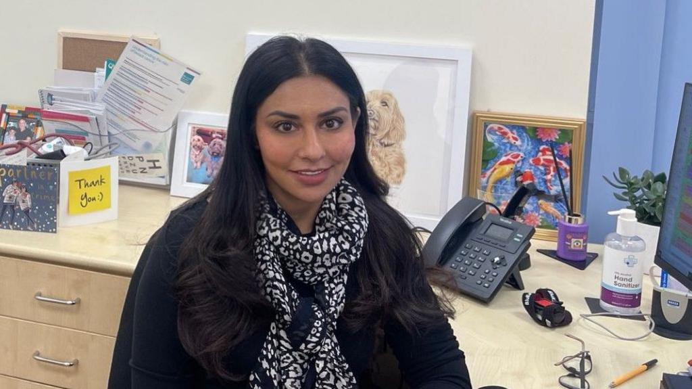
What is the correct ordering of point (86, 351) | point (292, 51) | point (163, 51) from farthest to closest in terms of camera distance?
point (163, 51)
point (86, 351)
point (292, 51)

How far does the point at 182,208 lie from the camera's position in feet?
4.29

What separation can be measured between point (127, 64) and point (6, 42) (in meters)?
0.48

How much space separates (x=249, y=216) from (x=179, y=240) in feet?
0.41

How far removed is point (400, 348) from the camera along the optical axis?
1362 millimetres

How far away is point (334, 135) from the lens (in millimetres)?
1233

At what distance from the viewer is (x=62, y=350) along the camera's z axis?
1.79 metres

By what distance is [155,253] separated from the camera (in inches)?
49.0

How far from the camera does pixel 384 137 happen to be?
200cm

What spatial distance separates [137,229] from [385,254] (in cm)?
80

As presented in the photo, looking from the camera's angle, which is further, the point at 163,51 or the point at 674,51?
the point at 163,51

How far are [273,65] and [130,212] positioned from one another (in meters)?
0.99

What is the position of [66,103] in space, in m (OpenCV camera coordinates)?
(-0.82, -0.27, 2.20)

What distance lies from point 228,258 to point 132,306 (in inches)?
9.1

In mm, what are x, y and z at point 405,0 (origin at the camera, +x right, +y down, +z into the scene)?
(157, -510, 1976)

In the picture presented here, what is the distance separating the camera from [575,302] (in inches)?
61.7

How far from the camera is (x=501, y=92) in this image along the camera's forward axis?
6.38ft

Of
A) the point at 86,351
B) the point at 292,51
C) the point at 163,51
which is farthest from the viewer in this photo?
the point at 163,51

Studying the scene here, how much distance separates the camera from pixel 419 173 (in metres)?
1.98

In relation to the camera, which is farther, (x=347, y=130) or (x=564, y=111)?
(x=564, y=111)

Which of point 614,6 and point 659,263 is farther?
point 614,6

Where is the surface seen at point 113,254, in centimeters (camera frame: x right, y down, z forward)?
(-53, 14, 171)

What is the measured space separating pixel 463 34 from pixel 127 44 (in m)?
0.96
